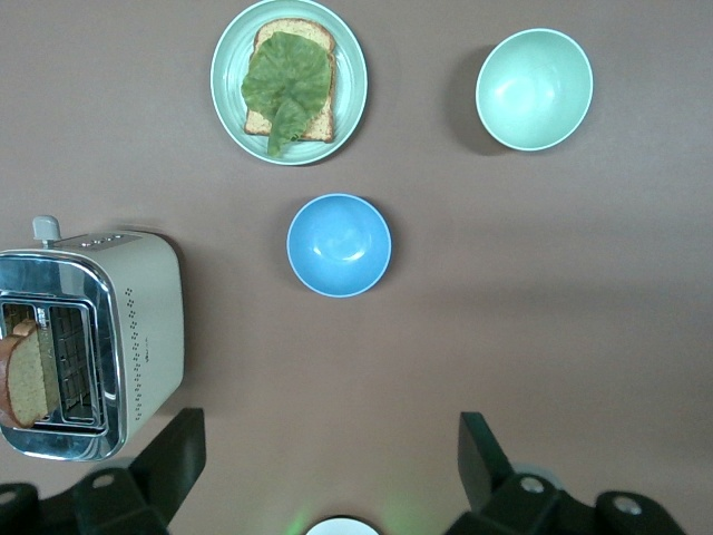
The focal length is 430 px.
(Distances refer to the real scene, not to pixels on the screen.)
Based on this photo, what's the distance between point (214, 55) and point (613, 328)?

~65.5 cm

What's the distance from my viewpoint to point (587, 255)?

~59.5 cm

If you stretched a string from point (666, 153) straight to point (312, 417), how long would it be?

~62.0 cm

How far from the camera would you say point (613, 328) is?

~61.5 cm

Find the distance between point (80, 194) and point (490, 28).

~59.7 cm

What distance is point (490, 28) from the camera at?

~53.7 cm

